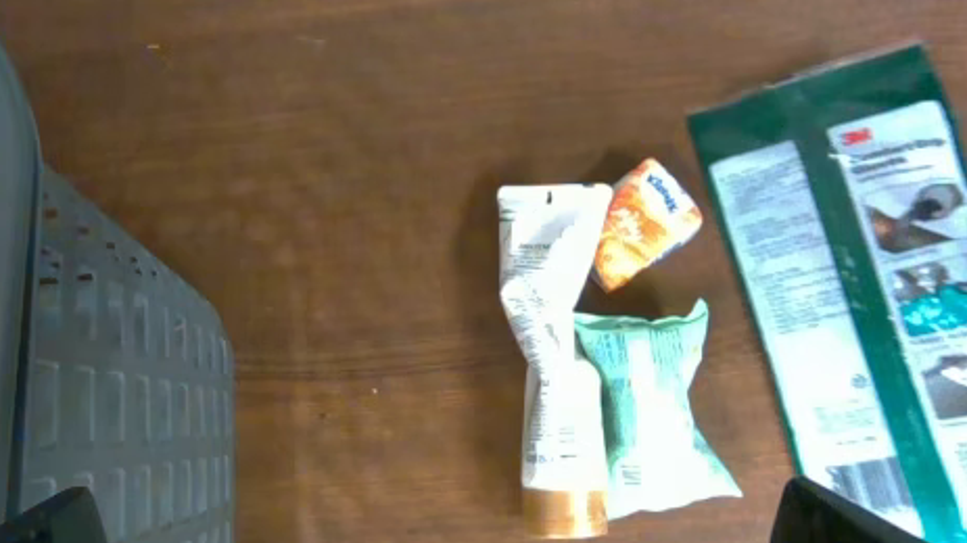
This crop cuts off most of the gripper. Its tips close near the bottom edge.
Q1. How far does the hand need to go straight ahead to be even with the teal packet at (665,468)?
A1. Approximately 220 mm.

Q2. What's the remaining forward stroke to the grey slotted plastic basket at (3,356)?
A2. That'd be 70 mm.

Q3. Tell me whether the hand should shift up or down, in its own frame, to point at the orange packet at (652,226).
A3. You'd move down.

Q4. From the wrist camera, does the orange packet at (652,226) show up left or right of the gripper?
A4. Right, no doubt.

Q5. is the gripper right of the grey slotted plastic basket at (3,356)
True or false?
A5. true

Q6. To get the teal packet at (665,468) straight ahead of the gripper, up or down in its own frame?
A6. The gripper should go down.

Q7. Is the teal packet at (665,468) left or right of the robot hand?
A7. Right, no doubt.

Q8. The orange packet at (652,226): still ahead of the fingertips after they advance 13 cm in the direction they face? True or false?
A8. true

